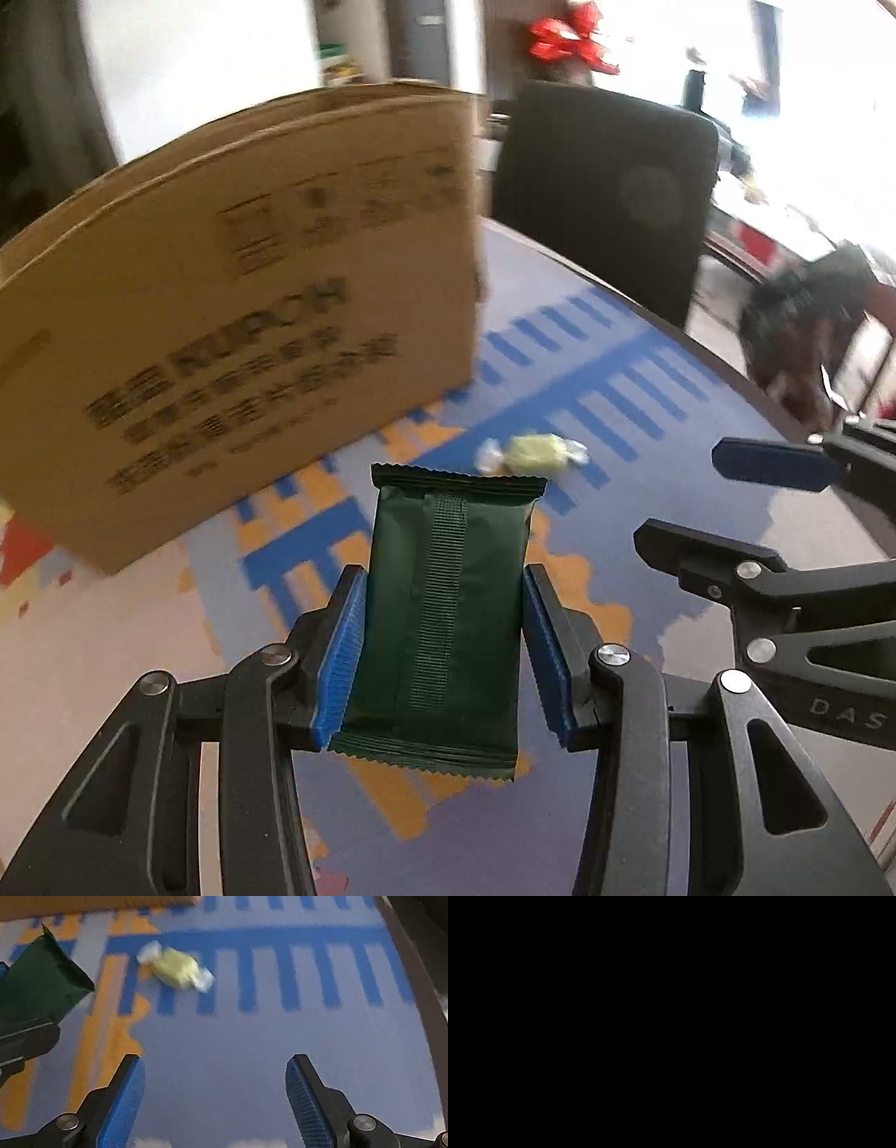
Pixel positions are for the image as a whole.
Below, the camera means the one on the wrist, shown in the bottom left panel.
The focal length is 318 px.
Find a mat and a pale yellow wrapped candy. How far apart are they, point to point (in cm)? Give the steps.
Mat: pixel (237, 1059), depth ~ 15.4 cm
Pale yellow wrapped candy: pixel (176, 967), depth ~ 17.7 cm
Offset across the image ~ 5.6 cm
Depth offset = 17.7 - 15.4 = 2.3 cm
Total distance = sqrt(offset across the image**2 + depth offset**2) = sqrt(5.6**2 + 2.3**2) = 6.1 cm
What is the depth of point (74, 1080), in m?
0.15
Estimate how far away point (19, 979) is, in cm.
13.1
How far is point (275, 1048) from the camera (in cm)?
15.5
